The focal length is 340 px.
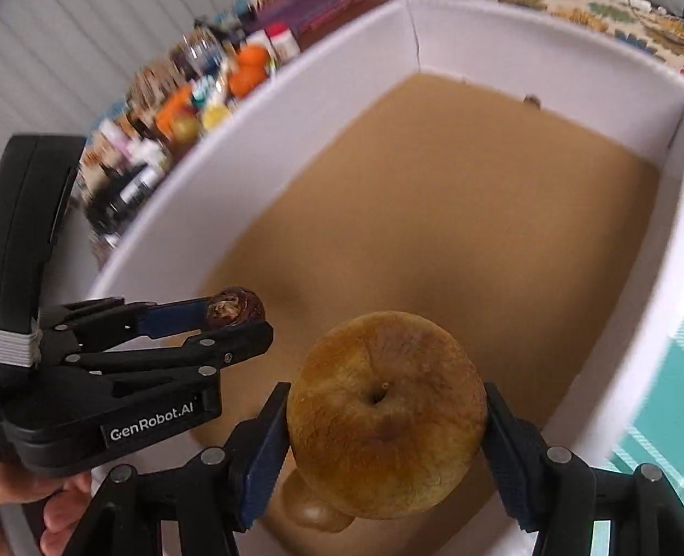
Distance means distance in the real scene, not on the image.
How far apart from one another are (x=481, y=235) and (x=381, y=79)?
19.7 centimetres

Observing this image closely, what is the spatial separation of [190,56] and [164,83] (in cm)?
33.4

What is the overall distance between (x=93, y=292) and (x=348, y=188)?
0.794 ft

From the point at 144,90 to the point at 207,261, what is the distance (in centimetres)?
92.3

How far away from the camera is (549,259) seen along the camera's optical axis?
0.206 meters

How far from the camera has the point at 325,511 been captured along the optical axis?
0.160 m

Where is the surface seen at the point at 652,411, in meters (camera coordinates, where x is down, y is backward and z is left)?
(0.087, -0.138, -0.205)

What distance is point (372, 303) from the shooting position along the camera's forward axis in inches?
9.43

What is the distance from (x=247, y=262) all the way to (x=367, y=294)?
0.120m

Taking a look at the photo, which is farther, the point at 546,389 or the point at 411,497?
the point at 546,389

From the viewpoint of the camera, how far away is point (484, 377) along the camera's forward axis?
0.192 meters

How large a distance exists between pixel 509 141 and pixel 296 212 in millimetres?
203

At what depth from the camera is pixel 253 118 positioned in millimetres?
241

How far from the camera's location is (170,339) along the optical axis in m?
0.278

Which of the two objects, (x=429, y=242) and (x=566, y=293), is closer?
(x=566, y=293)

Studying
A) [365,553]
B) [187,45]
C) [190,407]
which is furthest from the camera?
[187,45]

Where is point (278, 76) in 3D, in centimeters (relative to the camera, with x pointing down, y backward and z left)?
(-17.2, -24.7, 5.9)

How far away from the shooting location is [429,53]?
0.305 meters

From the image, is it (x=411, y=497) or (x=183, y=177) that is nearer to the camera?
(x=411, y=497)

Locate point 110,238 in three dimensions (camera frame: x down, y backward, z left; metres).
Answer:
(-0.075, -0.482, 0.405)

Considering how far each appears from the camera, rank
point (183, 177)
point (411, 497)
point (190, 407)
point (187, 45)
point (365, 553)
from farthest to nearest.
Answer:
point (187, 45)
point (183, 177)
point (365, 553)
point (190, 407)
point (411, 497)

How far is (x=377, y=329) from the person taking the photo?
0.335 ft

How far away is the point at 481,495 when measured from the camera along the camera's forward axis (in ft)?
0.524
